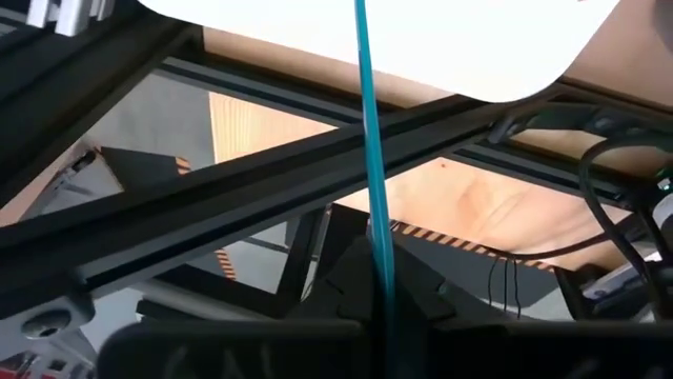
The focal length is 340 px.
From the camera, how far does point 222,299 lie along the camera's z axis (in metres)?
0.488

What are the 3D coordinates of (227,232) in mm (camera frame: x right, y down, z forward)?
(-38, 14, 117)

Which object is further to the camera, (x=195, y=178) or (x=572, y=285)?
(x=572, y=285)

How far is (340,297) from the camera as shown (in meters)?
0.067

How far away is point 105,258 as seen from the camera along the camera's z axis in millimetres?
91

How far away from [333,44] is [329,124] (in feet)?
0.344

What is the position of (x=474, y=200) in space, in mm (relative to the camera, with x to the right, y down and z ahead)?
(121, 8, 306)

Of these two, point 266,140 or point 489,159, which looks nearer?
point 489,159

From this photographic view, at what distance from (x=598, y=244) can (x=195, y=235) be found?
352 mm

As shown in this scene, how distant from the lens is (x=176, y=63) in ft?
0.786

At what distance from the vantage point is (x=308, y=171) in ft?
0.417

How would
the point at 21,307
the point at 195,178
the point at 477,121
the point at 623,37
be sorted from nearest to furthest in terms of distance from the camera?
the point at 21,307
the point at 195,178
the point at 477,121
the point at 623,37

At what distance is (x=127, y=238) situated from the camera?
0.315ft

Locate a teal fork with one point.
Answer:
[370,137]

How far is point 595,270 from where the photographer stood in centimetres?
33.7

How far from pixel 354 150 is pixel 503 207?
0.220 m

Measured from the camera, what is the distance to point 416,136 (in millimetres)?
157

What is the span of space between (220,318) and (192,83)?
0.352 meters
